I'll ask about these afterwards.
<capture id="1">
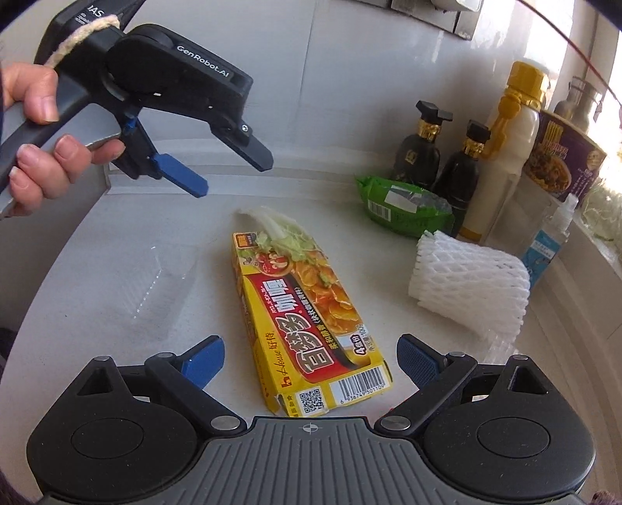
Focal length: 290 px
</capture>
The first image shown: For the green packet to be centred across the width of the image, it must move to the left.
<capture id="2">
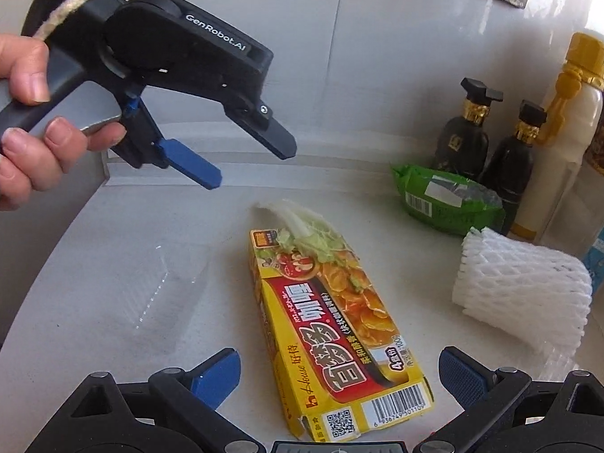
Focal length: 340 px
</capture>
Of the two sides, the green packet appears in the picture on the right.
